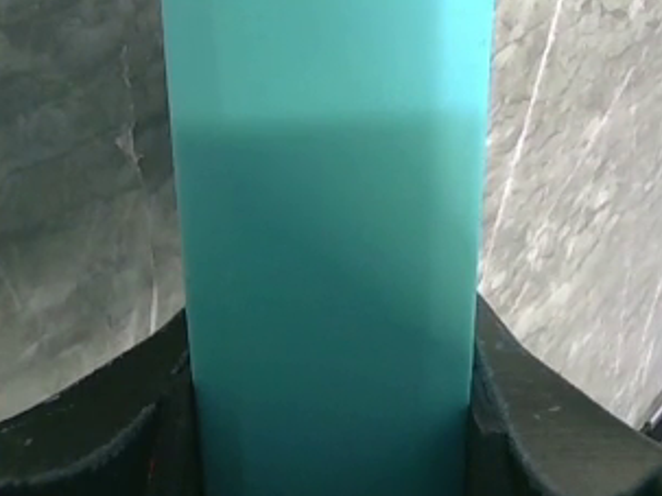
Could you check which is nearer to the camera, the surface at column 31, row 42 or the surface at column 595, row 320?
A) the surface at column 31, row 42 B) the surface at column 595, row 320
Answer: A
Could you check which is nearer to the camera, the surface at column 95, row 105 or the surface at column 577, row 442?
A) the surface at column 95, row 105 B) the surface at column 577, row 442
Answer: B
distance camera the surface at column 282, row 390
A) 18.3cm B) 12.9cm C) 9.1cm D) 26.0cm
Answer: C
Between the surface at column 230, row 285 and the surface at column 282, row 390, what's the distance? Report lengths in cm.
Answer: 1.3cm.
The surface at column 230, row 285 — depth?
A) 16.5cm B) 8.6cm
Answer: B
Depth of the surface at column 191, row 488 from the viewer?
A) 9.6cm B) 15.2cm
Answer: A
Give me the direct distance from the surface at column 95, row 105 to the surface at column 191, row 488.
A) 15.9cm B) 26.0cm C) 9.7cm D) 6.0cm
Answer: C
